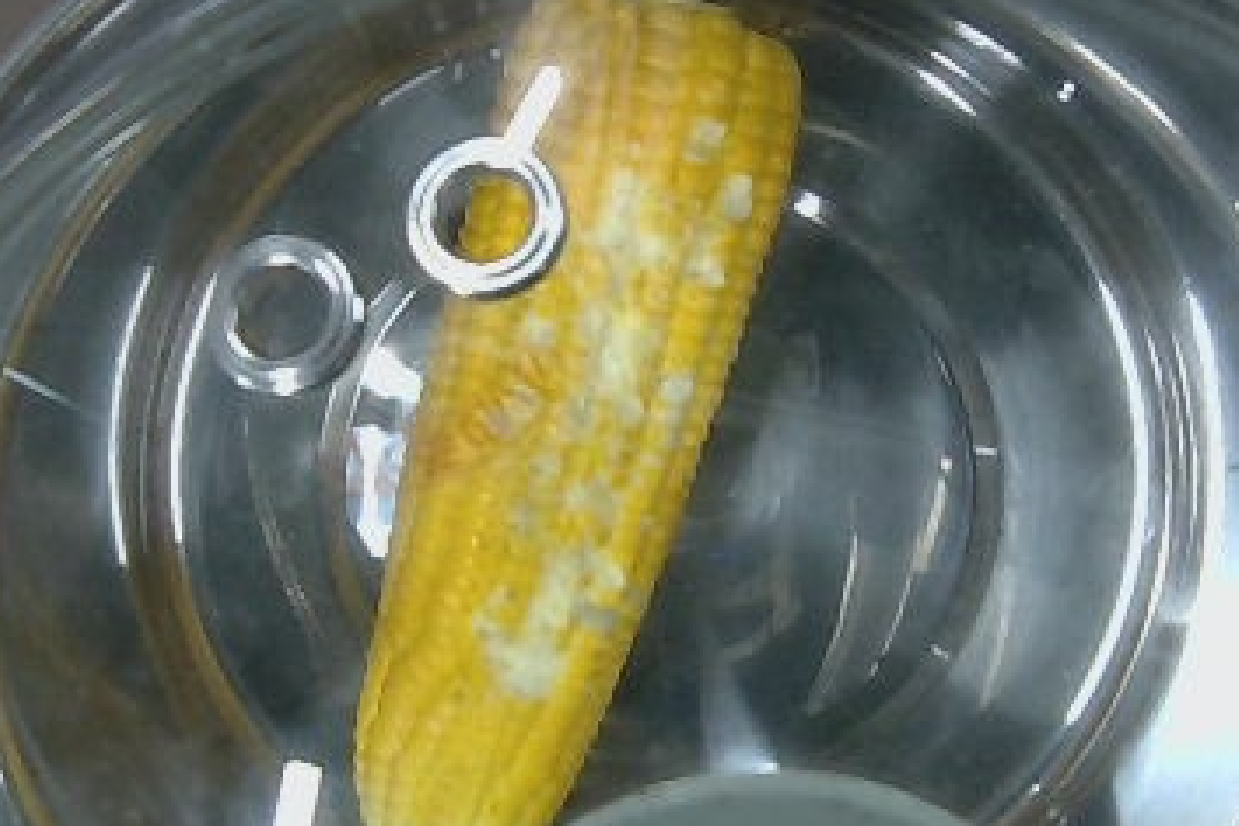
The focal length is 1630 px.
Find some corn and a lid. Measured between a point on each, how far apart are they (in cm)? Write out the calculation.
Corn: at (575, 390), depth: about 26.9 cm
Lid: at (971, 369), depth: about 28.8 cm
Offset across the image: about 6.9 cm
Depth offset = 28.8 - 26.9 = 1.9 cm
Total distance = sqrt(offset across the image^2 + depth offset^2) = sqrt(6.9^2 + 1.9^2) = 7.2 cm
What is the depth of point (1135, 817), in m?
0.280
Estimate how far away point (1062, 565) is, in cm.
28.8
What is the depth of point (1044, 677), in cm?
29.2
